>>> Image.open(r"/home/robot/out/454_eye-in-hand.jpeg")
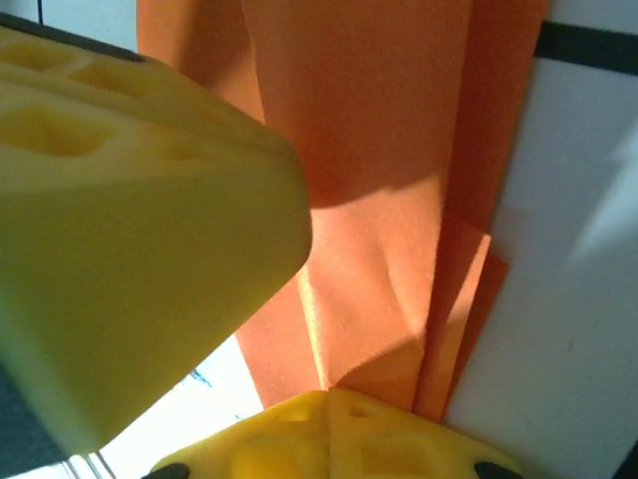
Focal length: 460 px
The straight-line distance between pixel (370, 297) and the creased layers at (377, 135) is 27 millimetres.
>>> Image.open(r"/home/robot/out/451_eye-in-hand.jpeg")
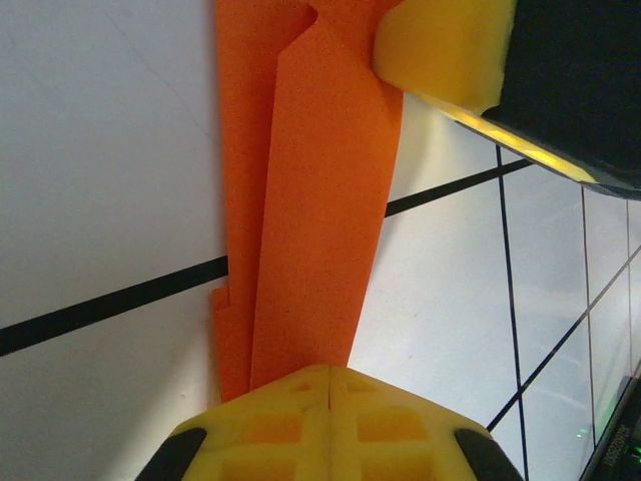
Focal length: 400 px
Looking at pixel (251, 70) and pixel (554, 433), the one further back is pixel (554, 433).
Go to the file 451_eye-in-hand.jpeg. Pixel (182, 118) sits 74 millimetres from the camera.
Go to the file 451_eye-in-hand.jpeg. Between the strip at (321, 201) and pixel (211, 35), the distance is 41 millimetres.
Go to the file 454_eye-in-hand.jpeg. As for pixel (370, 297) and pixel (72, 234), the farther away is pixel (370, 297).
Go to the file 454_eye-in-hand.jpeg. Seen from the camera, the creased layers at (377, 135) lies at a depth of 72 millimetres.
